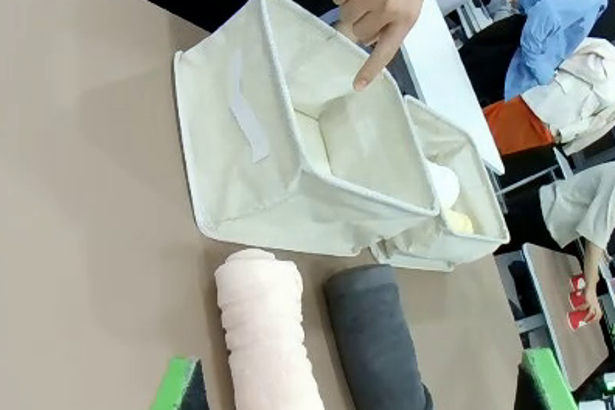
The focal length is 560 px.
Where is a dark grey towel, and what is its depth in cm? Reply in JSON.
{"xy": [375, 343], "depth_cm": 58.6}
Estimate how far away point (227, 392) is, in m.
0.46
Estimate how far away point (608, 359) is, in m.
2.79
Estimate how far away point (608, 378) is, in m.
2.43
